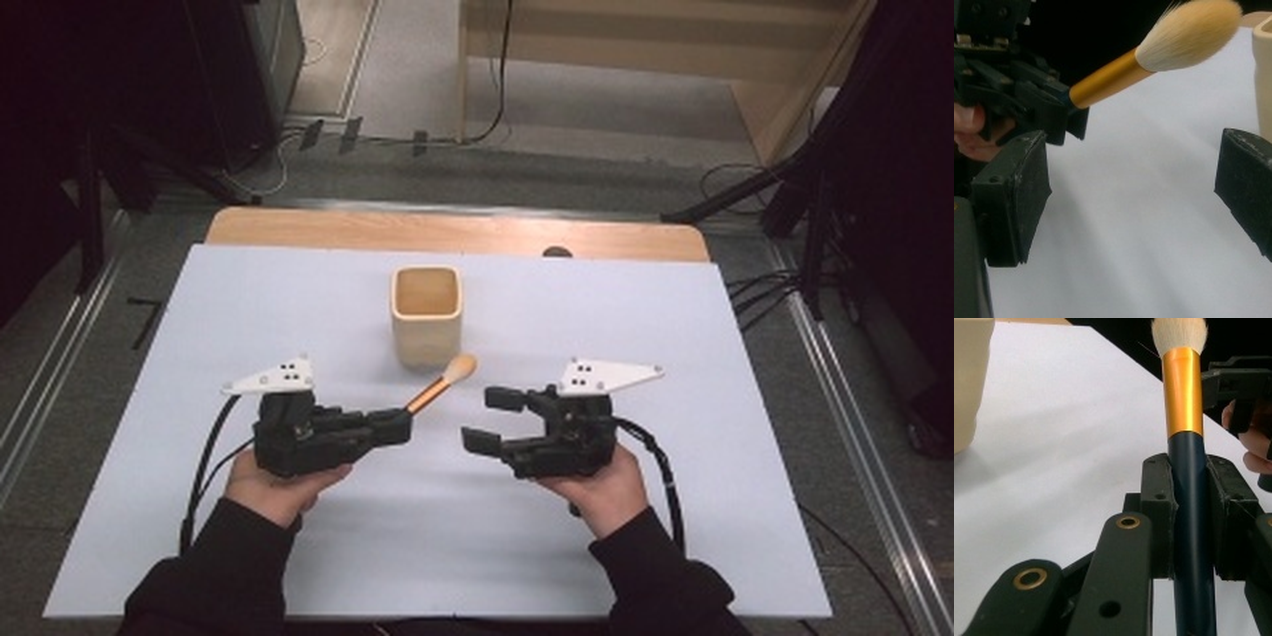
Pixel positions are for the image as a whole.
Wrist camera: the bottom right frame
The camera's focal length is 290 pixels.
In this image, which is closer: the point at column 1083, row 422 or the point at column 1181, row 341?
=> the point at column 1181, row 341
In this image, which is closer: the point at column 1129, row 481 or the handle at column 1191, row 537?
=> the handle at column 1191, row 537
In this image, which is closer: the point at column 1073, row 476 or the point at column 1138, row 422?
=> the point at column 1073, row 476
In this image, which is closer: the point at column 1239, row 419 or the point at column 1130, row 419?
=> the point at column 1239, row 419
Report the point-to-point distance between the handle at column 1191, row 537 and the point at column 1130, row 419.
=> 326 millimetres
